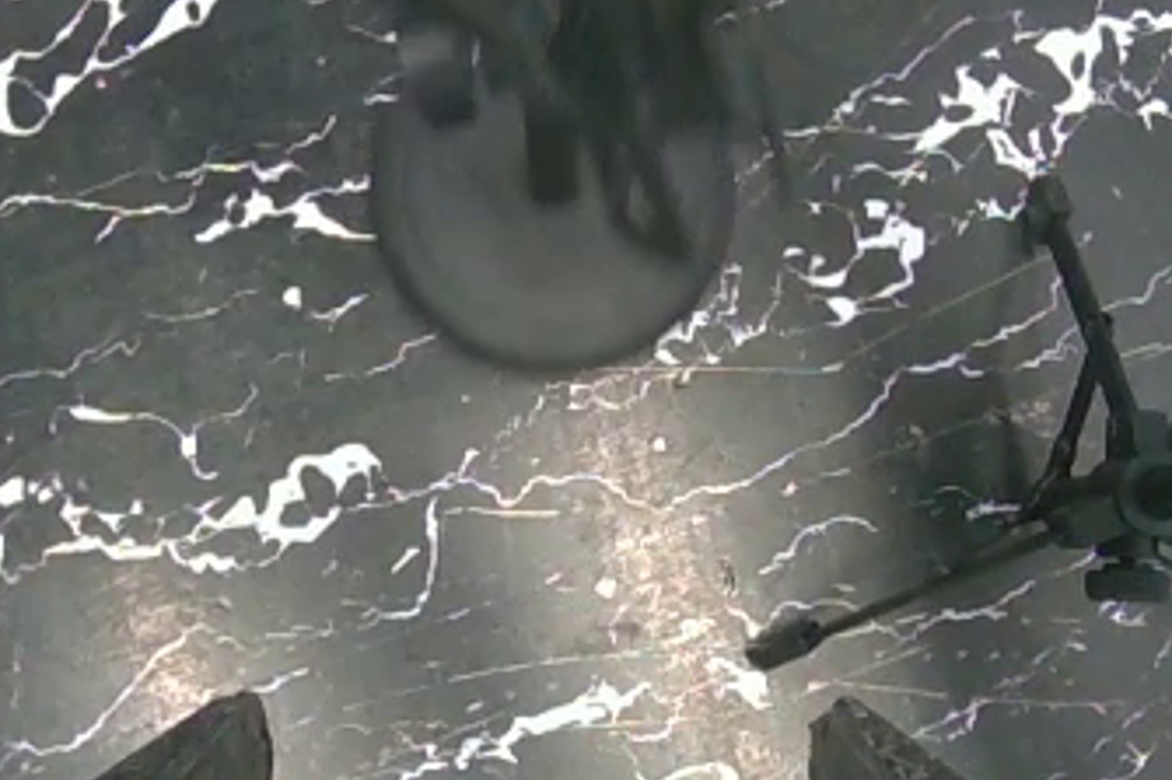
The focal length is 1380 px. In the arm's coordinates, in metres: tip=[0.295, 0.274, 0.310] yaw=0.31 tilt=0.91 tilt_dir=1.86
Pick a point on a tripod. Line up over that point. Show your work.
Tripod: pixel (1149, 508)
Spot straight below the gripper: (514, 649)
Error right in the picture ≈ 0.163 m
Error up in the picture ≈ 0.040 m
Picture right, in the arm's axes = (cos(yaw), sin(yaw)) = (cos(0.31), sin(0.31)) = (0.952, 0.305)
Picture up, in the arm's axes = (-sin(yaw), cos(yaw)) = (-0.305, 0.952)
Move = error right · picture right + error up · picture up = 0.163 · (0.952, 0.305) + 0.040 · (-0.305, 0.952) = (0.143, 0.088) m
Goal = tip + move = (0.295, 0.274) + (0.143, 0.088) = (0.438, 0.362) m
Distance to move = √(0.143² + 0.088²) = 0.168 m
Lined up already (within 0.02 m)? 0.168 ≥ 0.02, so no
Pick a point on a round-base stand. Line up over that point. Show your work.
Round-base stand: pixel (540, 288)
Spot straight below the gripper: (514, 649)
Error right in the picture ≈ 0.008 m
Error up in the picture ≈ 0.115 m
Picture right, in the arm's axes = (cos(yaw), sin(yaw)) = (cos(0.31), sin(0.31)) = (0.952, 0.305)
Picture up, in the arm's axes = (-sin(yaw), cos(yaw)) = (-0.305, 0.952)
Move = error right · picture right + error up · picture up = 0.008 · (0.952, 0.305) + 0.115 · (-0.305, 0.952) = (-0.027, 0.112) m
Goal = tip + move = (0.295, 0.274) + (-0.027, 0.112) = (0.268, 0.386) m
Distance to move = √((-0.027)² + 0.112²) = 0.115 m
Lined up already (within 0.02 m)? 0.115 ≥ 0.02, so no
